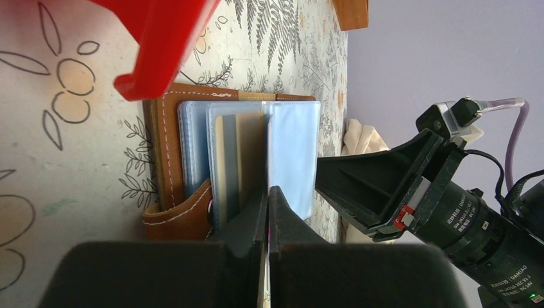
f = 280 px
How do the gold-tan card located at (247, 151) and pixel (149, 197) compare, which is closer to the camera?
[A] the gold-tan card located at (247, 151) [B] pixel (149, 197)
B
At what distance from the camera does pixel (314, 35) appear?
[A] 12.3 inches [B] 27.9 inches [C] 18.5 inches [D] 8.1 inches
A
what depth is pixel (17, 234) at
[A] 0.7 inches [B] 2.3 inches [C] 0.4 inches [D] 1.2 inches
B
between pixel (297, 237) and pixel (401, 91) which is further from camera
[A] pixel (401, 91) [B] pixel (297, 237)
A
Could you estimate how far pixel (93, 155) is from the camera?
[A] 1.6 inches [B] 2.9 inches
B
